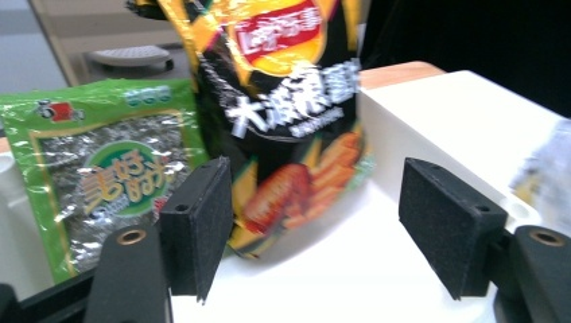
[request] Distance between the green seaweed packet near (x=101, y=168) and the chip bag near (x=283, y=115) please
[A] 4.8 inches
[B] 10.1 inches
[C] 2.2 inches
[reply] A
[request] Give me the depth of the chip bag near (x=283, y=115).
[A] 17.9 inches
[B] 7.0 inches
[C] 28.7 inches
[D] 11.2 inches
[reply] B
[request] Could you estimate how far the green seaweed packet near (x=101, y=168) is from the camera?
[A] 3.3 inches
[B] 1.5 inches
[C] 7.3 inches
[reply] C
[request] Given the spot at pixel (x=498, y=55) and the spot at pixel (x=389, y=93), return the one farther from the camera.
[A] the spot at pixel (x=498, y=55)
[B] the spot at pixel (x=389, y=93)
[reply] A
[request] Tell me the distance from the viewpoint to the spot at pixel (x=217, y=69).
[A] 3.8 inches
[B] 6.4 inches
[reply] B
